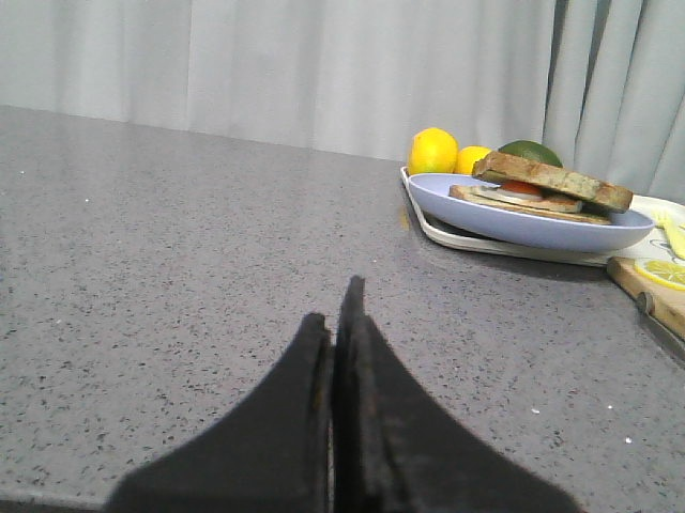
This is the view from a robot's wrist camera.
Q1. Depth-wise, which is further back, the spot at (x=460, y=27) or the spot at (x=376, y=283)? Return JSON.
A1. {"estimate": "spot at (x=460, y=27)"}

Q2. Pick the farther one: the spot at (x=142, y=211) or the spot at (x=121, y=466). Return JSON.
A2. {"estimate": "spot at (x=142, y=211)"}

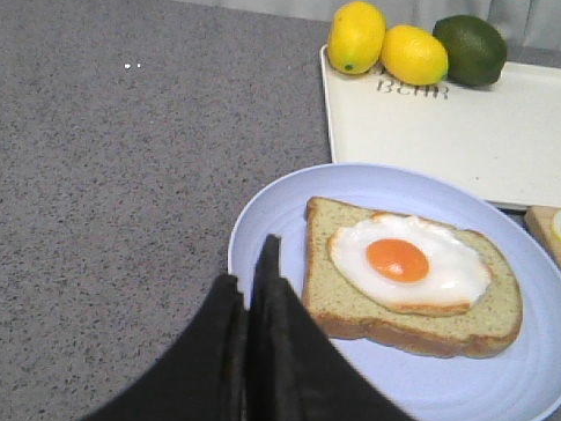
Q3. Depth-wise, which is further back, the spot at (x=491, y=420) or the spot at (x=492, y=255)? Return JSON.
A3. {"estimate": "spot at (x=492, y=255)"}

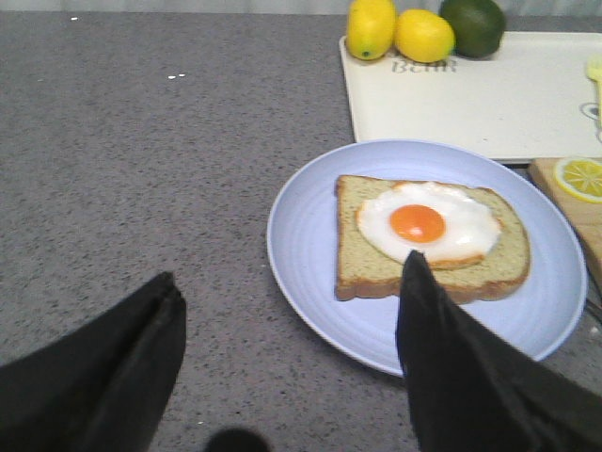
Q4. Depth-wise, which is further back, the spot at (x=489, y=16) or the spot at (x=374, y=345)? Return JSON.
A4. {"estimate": "spot at (x=489, y=16)"}

